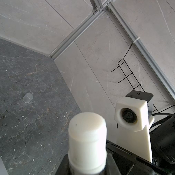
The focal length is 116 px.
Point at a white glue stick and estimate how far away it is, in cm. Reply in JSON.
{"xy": [87, 141], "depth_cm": 6.1}
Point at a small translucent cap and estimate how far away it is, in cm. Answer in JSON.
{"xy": [27, 98], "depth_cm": 40.9}
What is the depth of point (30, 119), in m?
0.397
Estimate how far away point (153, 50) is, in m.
0.623
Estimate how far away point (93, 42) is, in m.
0.743
